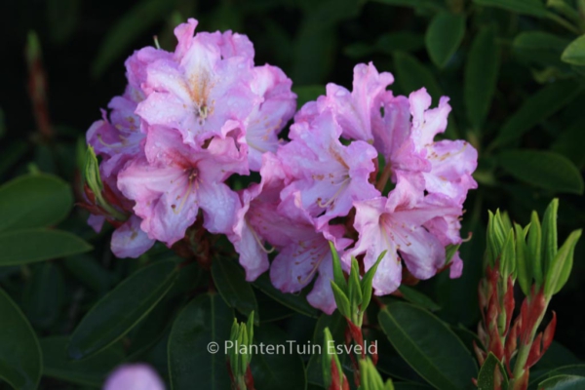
the pointed bud scale seen at <549, 333> real-world length (inches) = 0.9
camera depth of the green leaf seen at <122, 309> (inches) = 29.1
